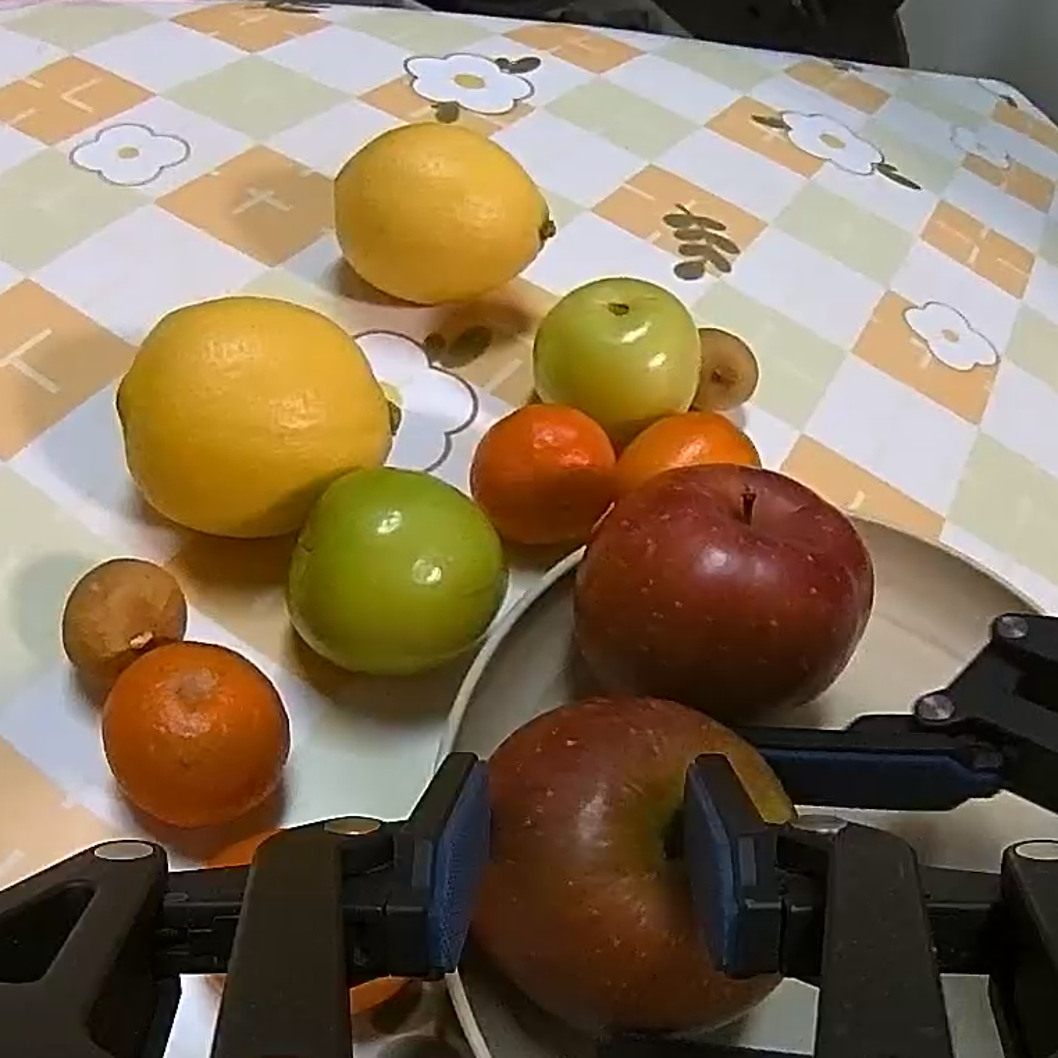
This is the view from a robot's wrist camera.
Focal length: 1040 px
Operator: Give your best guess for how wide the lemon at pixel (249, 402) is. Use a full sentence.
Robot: To grasp the lemon at pixel (249, 402), the gripper must open about 6.1 centimeters.
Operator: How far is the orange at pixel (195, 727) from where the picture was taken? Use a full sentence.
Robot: The orange at pixel (195, 727) has a depth from the camera of 18.8 centimeters.
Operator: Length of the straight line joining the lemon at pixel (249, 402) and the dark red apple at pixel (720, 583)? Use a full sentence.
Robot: The vector from the lemon at pixel (249, 402) to the dark red apple at pixel (720, 583) has a length of 10.8 centimeters.
